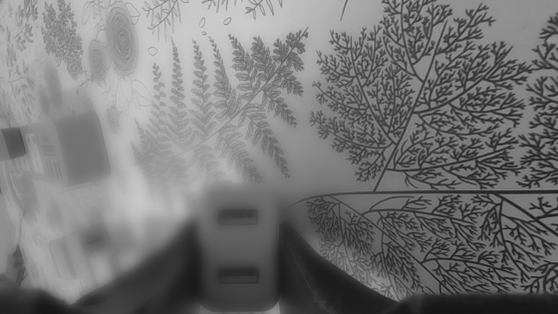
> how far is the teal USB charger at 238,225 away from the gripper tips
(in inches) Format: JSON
{"result_in": 1.1}
